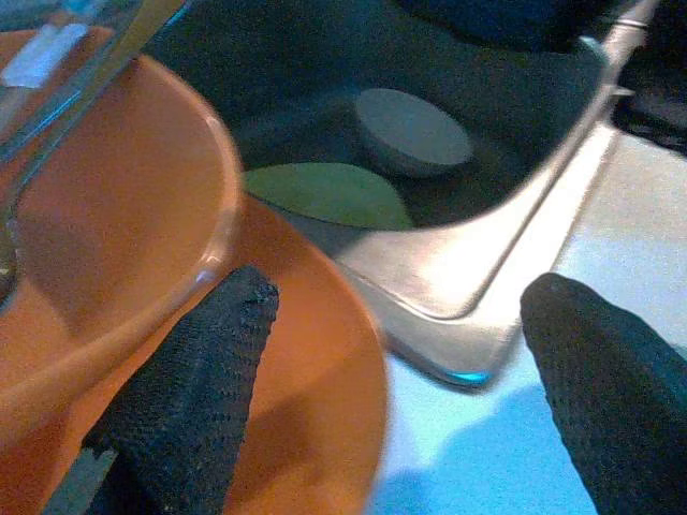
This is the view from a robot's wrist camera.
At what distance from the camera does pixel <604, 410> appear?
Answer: Approximately 71 millimeters.
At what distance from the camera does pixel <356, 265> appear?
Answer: Approximately 184 millimeters.
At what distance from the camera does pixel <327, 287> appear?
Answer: Approximately 154 millimeters.
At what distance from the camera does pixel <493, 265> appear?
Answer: Approximately 192 millimeters.
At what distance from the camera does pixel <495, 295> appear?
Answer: Approximately 180 millimeters.
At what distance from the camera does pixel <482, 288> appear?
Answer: Approximately 183 millimeters.
